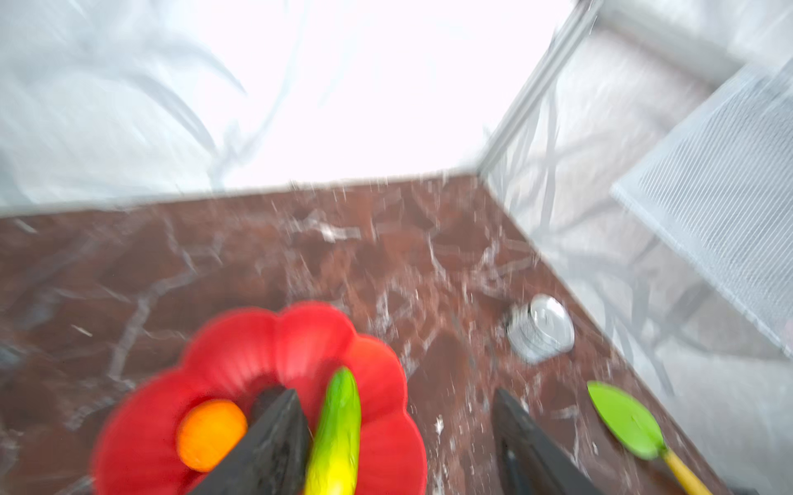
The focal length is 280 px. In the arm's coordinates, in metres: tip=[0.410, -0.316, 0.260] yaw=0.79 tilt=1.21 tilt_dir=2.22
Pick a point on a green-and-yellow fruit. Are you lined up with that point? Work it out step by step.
Green-and-yellow fruit: pixel (331, 473)
Spot straight below the gripper: (309, 469)
Error right in the image: about 0.018 m
Error up in the image: about -0.003 m
Image right, in the arm's axes = (cos(yaw), sin(yaw)) = (cos(0.79), sin(0.79)) = (0.704, 0.710)
Image up, in the arm's axes = (-sin(yaw), cos(yaw)) = (-0.710, 0.704)
Move = error right * image right + error up * image up = 0.018 * (0.704, 0.710) + (-0.003) * (-0.710, 0.704) = (0.015, 0.011) m
Target = tip + move = (0.410, -0.316) + (0.015, 0.011) = (0.425, -0.305) m
Distance to move = sqrt(0.015^2 + 0.011^2) = 0.019 m
Lined up (within 0.02 m)? 0.019 < 0.02, so yes
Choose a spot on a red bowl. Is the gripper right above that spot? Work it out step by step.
Red bowl: pixel (254, 349)
Spot straight below the gripper: (309, 469)
Error right in the image: about -0.072 m
Error up in the image: about 0.094 m
Image right, in the arm's axes = (cos(yaw), sin(yaw)) = (cos(0.79), sin(0.79)) = (0.704, 0.710)
Image up, in the arm's axes = (-sin(yaw), cos(yaw)) = (-0.710, 0.704)
Move = error right * image right + error up * image up = -0.072 * (0.704, 0.710) + 0.094 * (-0.710, 0.704) = (-0.117, 0.015) m
Target = tip + move = (0.410, -0.316) + (-0.117, 0.015) = (0.293, -0.301) m
Distance to move = sqrt((-0.117)^2 + 0.015^2) = 0.118 m
Lined up (within 0.02 m)? 0.118 >= 0.02, so no
